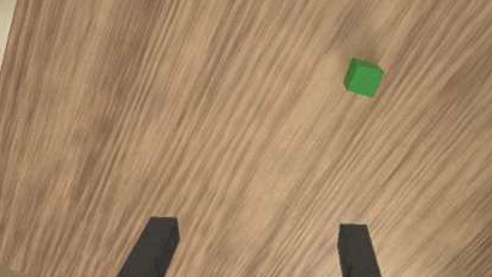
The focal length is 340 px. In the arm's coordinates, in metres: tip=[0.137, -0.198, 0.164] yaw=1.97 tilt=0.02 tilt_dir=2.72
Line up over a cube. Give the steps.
Cube: pixel (363, 78)
Going straight down, the gripper lands at: (276, 72)
Offset right in the image: about 0.082 m
Offset up in the image: about 0.004 m
Image right, in the arm's axes = (cos(yaw), sin(yaw)) = (cos(1.97), sin(1.97)) = (-0.389, 0.921)
Image up, in the arm's axes = (-sin(yaw), cos(yaw)) = (-0.921, -0.389)
Move = offset right * image right + offset up * image up = 0.082 * (-0.389, 0.921) + 0.004 * (-0.921, -0.389) = (-0.036, 0.074) m
New position = tip + move = (0.137, -0.198) + (-0.036, 0.074) = (0.101, -0.124) m
Distance to move = sqrt((-0.036)^2 + 0.074^2) = 0.082 m
Lined up already (within 0.02 m)? 0.082 >= 0.02, so no
